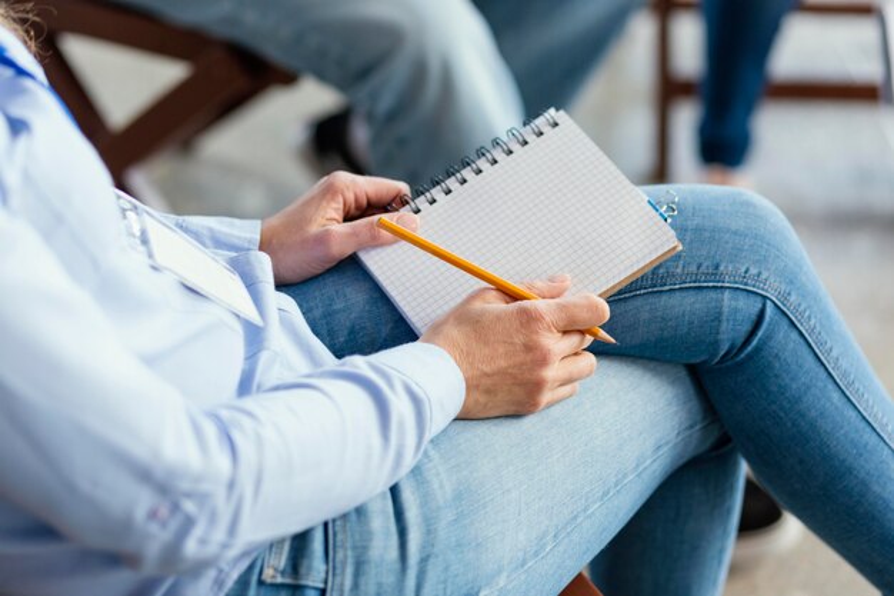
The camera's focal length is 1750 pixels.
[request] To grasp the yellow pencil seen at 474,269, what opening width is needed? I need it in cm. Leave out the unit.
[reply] 0.6
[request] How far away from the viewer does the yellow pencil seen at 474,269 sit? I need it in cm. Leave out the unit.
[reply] 108.1
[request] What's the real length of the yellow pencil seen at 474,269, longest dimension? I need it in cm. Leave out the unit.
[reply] 16.3
